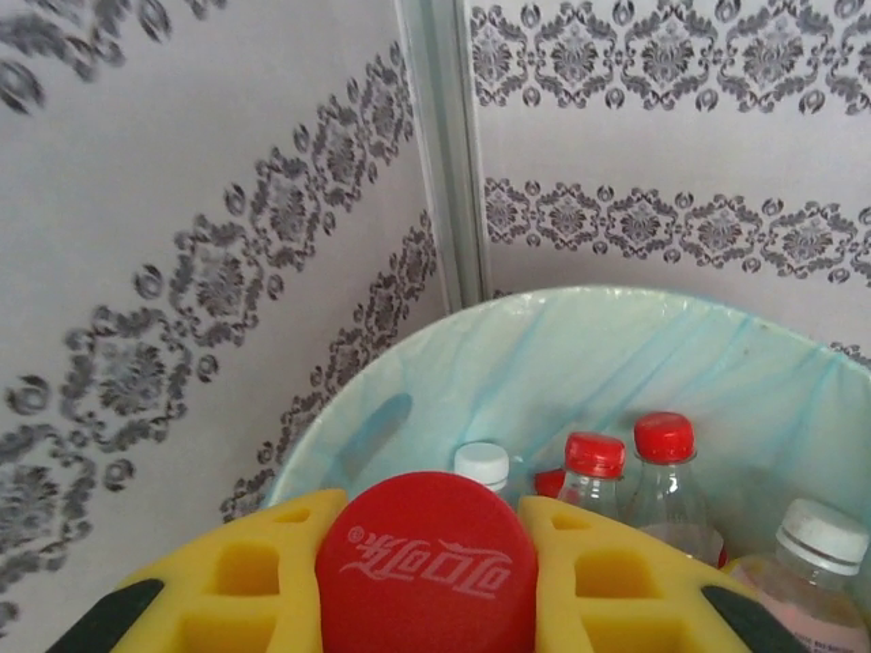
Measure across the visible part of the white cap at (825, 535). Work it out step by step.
Actual span ≈ 2.5 cm
Edges: (811, 563), (837, 512)
Span in pixels = √((837 - 811)² + (563 - 512)²) = 57 px
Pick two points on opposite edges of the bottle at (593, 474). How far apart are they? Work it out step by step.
Actual span ≈ 2.7 cm
Edges: (567, 470), (618, 478)
Span in pixels = √((618 - 567)² + (478 - 470)²) = 52 px
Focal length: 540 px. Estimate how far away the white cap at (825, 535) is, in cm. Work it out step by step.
Depth = focal length × actual span / span in pixels = 540 × 2.5 / 57 = 23.7 cm
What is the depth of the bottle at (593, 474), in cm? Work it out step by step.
Depth = focal length × actual span / span in pixels = 540 × 2.7 / 52 = 28.0 cm
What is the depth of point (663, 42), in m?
0.34
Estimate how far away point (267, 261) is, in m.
0.28
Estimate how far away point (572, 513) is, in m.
0.08
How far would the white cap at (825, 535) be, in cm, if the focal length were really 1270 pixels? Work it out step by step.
Depth = focal length × actual span / span in pixels = 1270 × 2.5 / 57 = 55.7 cm
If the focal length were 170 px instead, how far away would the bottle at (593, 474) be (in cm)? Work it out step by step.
Depth = focal length × actual span / span in pixels = 170 × 2.7 / 52 = 8.8 cm
